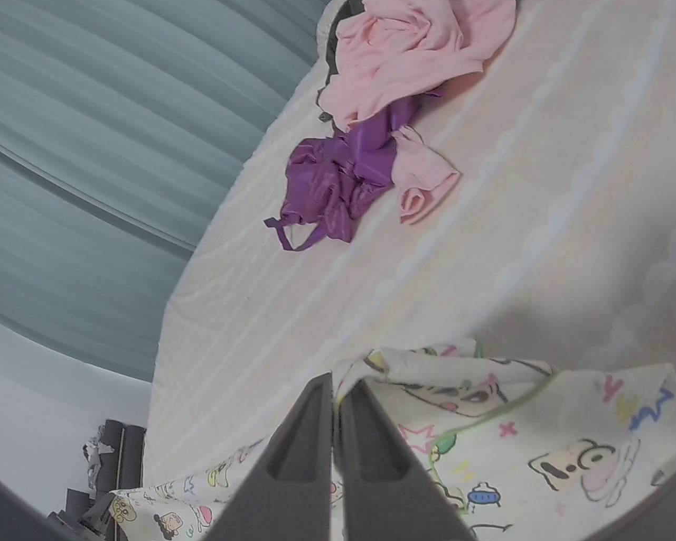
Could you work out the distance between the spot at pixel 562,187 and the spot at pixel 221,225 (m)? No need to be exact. 0.97
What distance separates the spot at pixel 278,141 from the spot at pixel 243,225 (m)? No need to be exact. 0.28
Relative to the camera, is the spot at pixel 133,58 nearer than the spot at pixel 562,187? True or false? false
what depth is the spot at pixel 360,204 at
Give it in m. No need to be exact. 0.30
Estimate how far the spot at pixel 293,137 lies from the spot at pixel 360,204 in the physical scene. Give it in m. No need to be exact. 0.46
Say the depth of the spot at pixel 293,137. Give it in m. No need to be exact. 0.65
